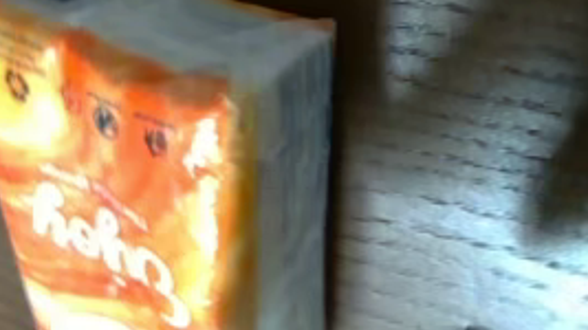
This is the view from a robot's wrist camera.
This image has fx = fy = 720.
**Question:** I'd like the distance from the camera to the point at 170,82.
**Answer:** 8.4cm

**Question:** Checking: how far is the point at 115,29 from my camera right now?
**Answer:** 9.3cm

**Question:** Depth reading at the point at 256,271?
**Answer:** 9.7cm

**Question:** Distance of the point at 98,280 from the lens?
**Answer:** 10.8cm

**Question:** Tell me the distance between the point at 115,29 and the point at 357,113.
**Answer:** 3.7cm

